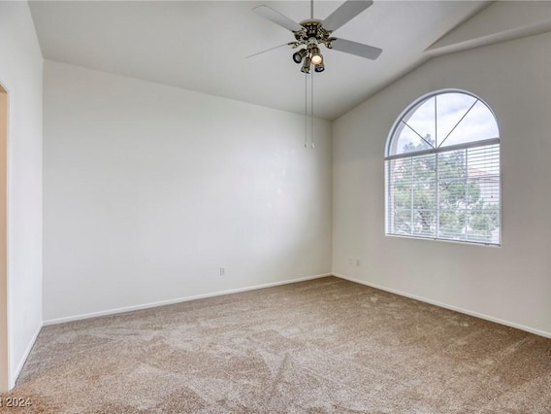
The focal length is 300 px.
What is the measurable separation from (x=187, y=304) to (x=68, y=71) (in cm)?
319

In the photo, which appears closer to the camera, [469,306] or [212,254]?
[469,306]

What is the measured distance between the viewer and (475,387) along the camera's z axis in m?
2.20

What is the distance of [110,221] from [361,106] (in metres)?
4.22

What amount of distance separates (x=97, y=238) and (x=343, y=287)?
3621mm

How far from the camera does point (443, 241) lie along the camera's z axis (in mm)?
3980

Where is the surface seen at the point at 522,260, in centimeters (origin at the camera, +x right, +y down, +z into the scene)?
(272, 59, 322)

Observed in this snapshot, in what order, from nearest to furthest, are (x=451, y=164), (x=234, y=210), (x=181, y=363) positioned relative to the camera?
(x=181, y=363), (x=451, y=164), (x=234, y=210)

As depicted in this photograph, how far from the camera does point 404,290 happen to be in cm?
447

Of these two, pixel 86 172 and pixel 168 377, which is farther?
pixel 86 172

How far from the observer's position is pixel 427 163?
4272 mm

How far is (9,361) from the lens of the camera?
2272 millimetres

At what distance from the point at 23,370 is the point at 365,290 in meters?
4.12

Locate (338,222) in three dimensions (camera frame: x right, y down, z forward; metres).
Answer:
(1.19, 0.28, 5.68)

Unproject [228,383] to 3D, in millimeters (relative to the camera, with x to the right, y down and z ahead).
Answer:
(-355, 1340, 2317)

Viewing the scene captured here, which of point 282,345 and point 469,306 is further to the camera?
point 469,306

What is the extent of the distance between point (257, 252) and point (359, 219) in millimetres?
1855

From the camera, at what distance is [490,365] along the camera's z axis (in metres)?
2.48

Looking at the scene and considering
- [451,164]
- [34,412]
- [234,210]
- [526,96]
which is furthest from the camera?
[234,210]

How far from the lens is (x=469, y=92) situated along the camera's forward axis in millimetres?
3720

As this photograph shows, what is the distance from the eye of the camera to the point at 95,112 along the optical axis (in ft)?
12.3

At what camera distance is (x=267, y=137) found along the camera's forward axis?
5079mm

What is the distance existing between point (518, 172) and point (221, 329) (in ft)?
12.2
